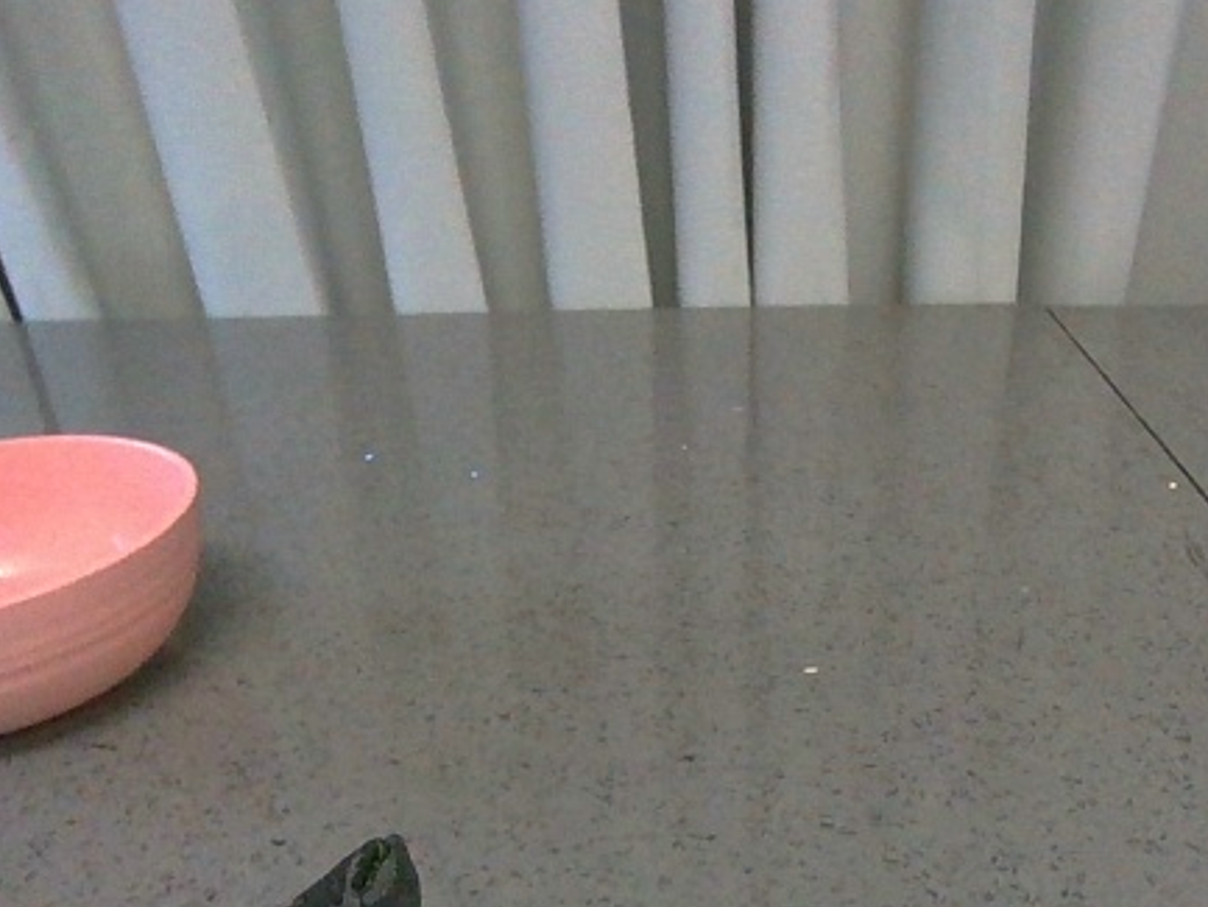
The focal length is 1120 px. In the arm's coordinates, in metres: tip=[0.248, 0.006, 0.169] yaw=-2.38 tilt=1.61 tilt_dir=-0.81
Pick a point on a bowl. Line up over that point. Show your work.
Bowl: at (57, 542)
Spot straight below the gripper: below the picture
Offset right in the picture ~ -0.248 m
Offset up in the picture ~ 0.266 m
Picture right, in the arm's axes = (cos(yaw), sin(yaw)) = (cos(-2.38), sin(-2.38)) = (-0.724, -0.690)
Picture up, in the arm's axes = (-sin(yaw), cos(yaw)) = (0.690, -0.724)
Move = offset right * picture right + offset up * picture up = -0.248 * (-0.724, -0.690) + 0.266 * (0.690, -0.724) = (0.363, -0.021) m
Target = tip + move = (0.248, 0.006) + (0.363, -0.021) = (0.611, -0.015) m
Length of the move = sqrt(0.363**2 + (-0.021)**2) = 0.364 m
Lined up before the move (within 0.02 m)? 0.364 >= 0.02, so no
